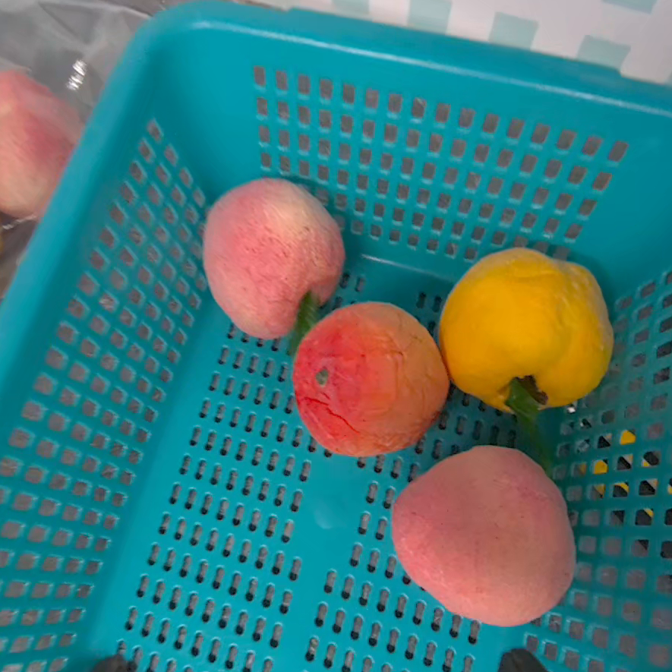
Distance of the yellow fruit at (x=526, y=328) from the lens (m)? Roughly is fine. 0.22 m
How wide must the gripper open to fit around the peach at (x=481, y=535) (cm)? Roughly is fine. 7 cm
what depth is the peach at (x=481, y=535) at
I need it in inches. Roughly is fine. 8 in
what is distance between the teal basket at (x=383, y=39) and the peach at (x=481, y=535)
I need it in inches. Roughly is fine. 8 in
